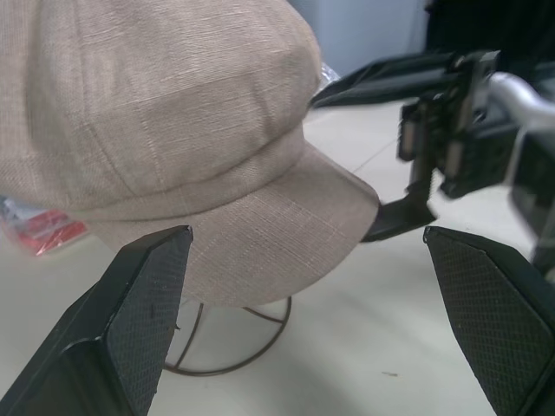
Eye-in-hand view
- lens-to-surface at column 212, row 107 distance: 13 centimeters
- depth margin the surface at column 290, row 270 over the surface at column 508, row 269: 9 centimeters
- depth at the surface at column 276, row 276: 16 centimeters
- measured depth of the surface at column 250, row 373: 28 centimeters
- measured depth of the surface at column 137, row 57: 12 centimeters
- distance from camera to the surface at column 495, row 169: 17 centimeters
